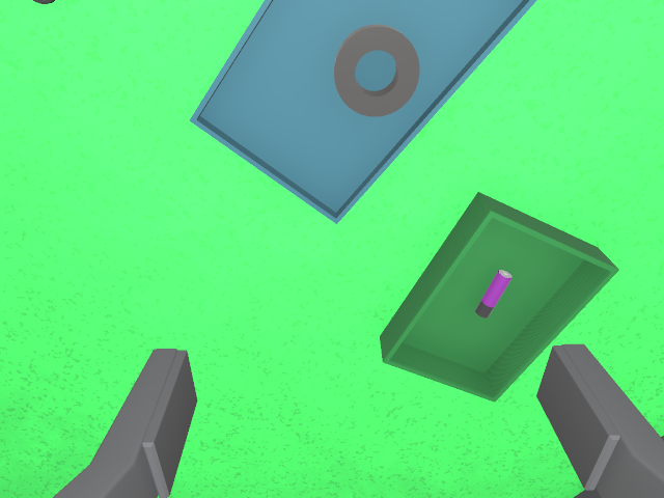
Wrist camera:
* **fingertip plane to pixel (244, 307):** 0.306 m.
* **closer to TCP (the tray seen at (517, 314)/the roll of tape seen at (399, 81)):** The roll of tape.
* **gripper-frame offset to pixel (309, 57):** Left 0.019 m, up 0.023 m, forward 0.299 m.
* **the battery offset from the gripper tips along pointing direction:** 0.282 m.
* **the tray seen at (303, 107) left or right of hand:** Left.
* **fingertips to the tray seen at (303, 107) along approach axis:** 0.299 m.
